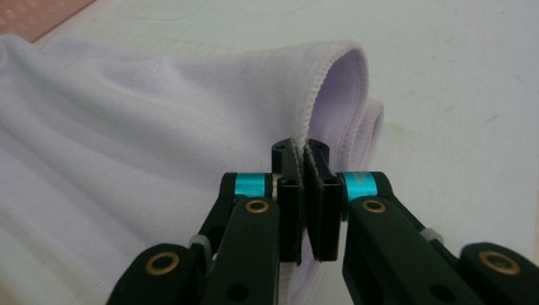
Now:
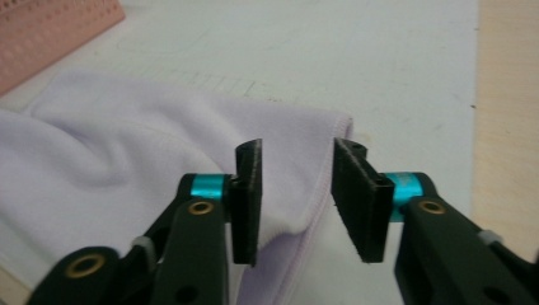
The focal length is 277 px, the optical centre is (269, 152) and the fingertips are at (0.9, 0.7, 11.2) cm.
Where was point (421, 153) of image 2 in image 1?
[468, 151]
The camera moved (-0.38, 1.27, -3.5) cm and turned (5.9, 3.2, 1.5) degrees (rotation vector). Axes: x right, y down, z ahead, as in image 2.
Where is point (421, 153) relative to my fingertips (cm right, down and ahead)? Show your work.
Match in image 1: (468, 151)
Lens distortion: small
Without the rotation = (468, 151) rotated by (-5.9, -3.2, -1.5) degrees = (446, 174)
Disparity in x = 446 - 421 = 25 px
Pixels from centre = 446 - 269 = 177 px
Depth = (focal length × move right - pixels from centre × move ahead) / disparity = (277 × (-0.38) - 177 × (-3.5)) / 25 = (-105.26 - (-619.5)) / 25 = 514.24 / 25 = 20.6 cm
Right of the camera = (x - centre x) × depth / focal length = (421 - 269) × 20.6 / 277 = 11.3 cm
Down from the camera = (y - centre y) × depth / focal length = (153 - 152) × 20.6 / 277 = 0.1 cm
Offset = (right, down, depth) - fingertips = (11.3, 0.1, 20.6) - (0.9, 0.7, 11.2) = (10.4, -0.6, 9.4) cm
Between the fingers? no
